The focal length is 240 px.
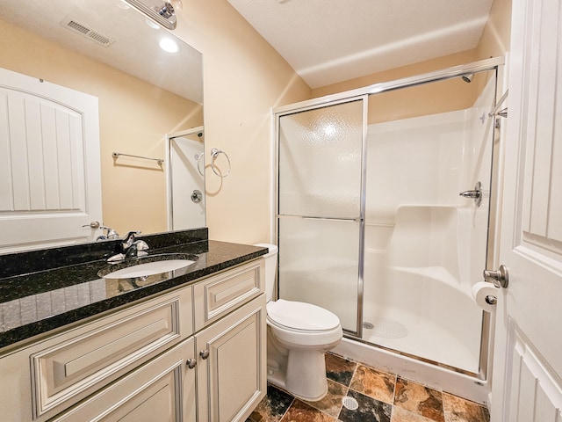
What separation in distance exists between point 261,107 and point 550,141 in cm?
179

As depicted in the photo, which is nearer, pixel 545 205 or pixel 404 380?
pixel 545 205

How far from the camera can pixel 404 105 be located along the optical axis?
231cm

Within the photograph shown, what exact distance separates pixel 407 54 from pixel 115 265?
2.67 metres

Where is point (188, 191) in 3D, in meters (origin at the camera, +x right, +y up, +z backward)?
(-0.55, 0.12, -1.40)

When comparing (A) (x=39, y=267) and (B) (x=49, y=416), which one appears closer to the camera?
(B) (x=49, y=416)

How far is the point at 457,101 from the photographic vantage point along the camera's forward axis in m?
2.11

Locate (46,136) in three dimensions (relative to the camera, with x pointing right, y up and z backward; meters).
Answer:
(-0.87, 0.28, -0.88)

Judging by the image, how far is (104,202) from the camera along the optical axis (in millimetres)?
1037

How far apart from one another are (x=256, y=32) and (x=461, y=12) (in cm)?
146

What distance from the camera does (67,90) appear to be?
928 mm

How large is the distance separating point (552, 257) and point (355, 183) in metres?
1.37

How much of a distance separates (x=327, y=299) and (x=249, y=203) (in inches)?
41.6

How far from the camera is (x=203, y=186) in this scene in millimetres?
1479

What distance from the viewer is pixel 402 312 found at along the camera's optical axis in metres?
2.21

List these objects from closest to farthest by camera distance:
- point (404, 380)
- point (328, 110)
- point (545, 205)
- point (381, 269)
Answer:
point (545, 205)
point (404, 380)
point (328, 110)
point (381, 269)

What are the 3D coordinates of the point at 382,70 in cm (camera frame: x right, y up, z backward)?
(102, 141, -237)

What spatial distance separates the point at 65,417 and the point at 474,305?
7.11ft

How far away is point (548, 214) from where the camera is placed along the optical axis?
0.49m

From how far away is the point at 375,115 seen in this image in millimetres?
2445

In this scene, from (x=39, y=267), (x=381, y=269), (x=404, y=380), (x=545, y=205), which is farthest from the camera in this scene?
(x=381, y=269)

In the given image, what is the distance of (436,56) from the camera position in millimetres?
2148

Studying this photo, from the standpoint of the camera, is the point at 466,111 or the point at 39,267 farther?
the point at 466,111
